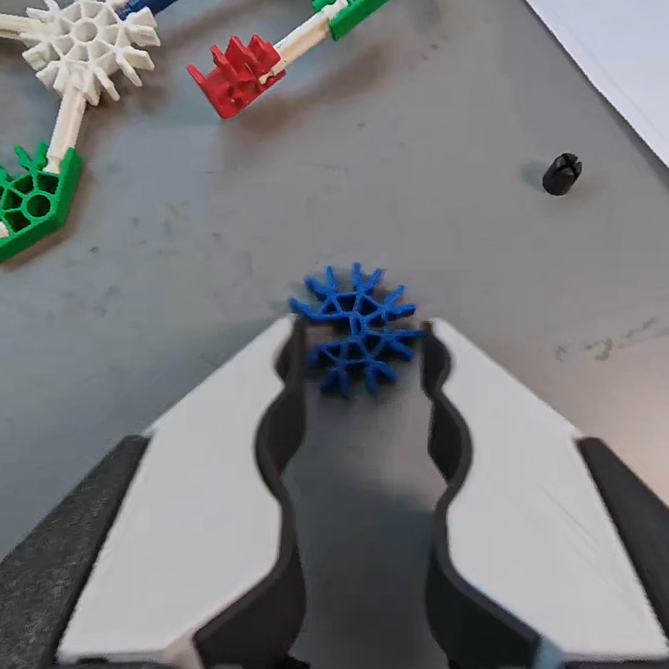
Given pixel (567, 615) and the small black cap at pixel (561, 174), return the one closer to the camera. pixel (567, 615)
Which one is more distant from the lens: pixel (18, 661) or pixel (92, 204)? pixel (92, 204)
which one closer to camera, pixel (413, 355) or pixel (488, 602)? pixel (488, 602)
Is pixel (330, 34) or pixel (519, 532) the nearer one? pixel (519, 532)
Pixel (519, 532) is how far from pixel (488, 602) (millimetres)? 13
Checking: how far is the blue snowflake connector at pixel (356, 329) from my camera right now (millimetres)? 154
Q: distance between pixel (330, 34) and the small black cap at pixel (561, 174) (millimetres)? 78
